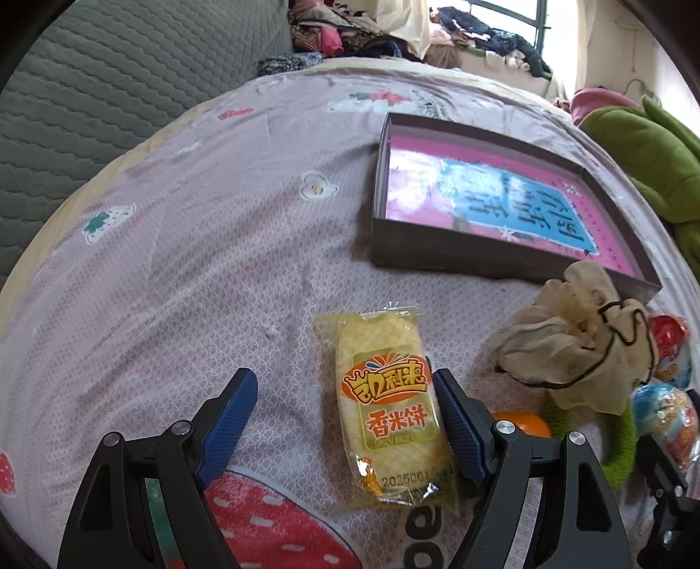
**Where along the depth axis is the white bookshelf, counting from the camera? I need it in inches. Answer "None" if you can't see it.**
None

**Quick one: depth of pixel <143, 340>? I need it in inches.**
5.0 inches.

**What's the z-distance of pixel <547, 318> from the camera? I need it in inches.**
4.1 inches.

